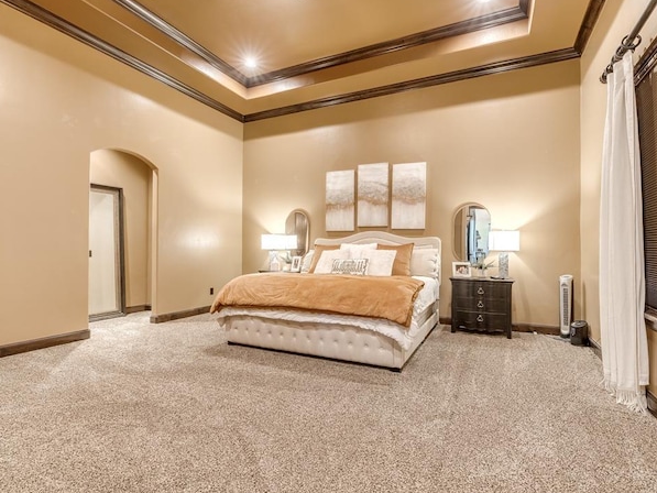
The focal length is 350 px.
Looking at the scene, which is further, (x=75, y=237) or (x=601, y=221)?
(x=75, y=237)

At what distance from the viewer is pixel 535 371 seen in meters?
2.90

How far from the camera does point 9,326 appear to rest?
3352 mm

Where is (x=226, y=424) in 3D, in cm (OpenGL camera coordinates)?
(-60, -104, -205)

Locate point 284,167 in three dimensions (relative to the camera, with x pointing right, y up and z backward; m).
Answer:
(-0.74, 1.32, -5.91)

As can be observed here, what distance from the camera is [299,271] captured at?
5173mm

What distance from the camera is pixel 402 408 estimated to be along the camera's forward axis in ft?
7.32

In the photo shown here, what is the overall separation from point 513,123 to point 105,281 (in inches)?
244

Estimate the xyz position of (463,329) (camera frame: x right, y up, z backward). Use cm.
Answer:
(166, -102, -423)

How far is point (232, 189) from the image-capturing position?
6.10 meters

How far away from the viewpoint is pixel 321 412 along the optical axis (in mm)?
2188

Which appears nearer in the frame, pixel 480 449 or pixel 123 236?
pixel 480 449

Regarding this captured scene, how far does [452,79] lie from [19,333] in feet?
18.8

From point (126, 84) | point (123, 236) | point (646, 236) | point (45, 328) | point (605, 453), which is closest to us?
point (605, 453)

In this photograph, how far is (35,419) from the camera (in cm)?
211

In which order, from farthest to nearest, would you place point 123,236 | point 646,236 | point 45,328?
point 123,236, point 45,328, point 646,236

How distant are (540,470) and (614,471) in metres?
0.34

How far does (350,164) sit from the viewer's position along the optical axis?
5387 millimetres

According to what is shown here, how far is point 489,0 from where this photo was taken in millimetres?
3612

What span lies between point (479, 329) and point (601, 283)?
1.78 metres

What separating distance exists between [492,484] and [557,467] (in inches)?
15.1

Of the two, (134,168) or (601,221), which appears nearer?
(601,221)

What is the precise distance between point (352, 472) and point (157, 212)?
4356 mm
